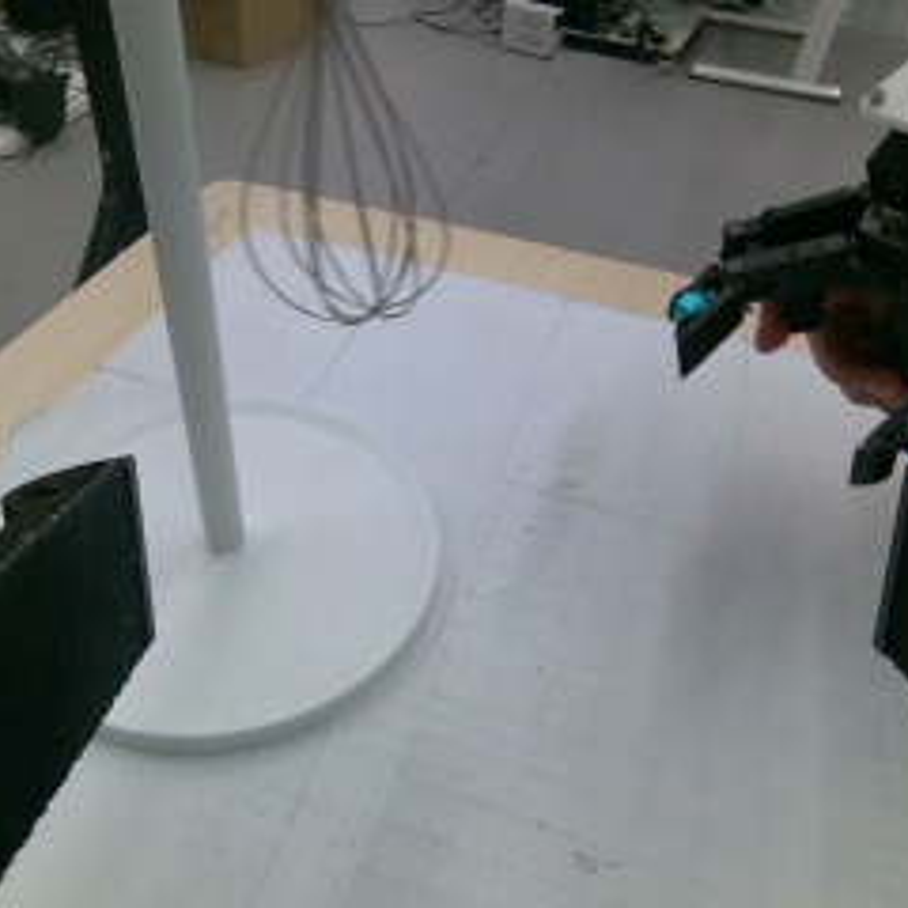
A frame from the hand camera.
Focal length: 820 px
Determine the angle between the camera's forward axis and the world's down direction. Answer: 47°
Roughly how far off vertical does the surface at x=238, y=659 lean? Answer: 89°
